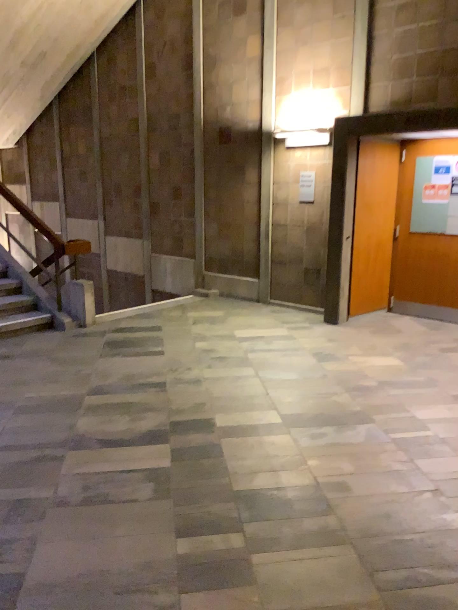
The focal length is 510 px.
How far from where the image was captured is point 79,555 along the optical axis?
2.13m

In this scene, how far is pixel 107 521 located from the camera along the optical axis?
2.34 metres

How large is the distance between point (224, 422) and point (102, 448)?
0.81 metres

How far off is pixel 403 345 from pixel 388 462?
90.2 inches

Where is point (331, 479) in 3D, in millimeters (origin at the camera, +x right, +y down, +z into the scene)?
(549, 959, 2688)

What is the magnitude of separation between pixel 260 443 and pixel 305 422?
43 cm

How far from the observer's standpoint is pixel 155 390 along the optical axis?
3.89m

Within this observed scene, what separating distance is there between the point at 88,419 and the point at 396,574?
6.97ft

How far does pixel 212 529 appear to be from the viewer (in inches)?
90.4

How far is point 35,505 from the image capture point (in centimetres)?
246

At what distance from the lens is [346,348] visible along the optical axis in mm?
4848

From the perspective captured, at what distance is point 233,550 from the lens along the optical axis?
2156 mm

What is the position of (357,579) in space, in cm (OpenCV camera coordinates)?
(51, 111, 200)

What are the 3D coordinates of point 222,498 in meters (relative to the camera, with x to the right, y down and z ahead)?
(-0.03, 1.00, 2.53)

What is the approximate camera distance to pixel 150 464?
2.84 m

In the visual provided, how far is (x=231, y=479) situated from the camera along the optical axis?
2695 millimetres

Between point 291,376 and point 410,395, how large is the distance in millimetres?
926
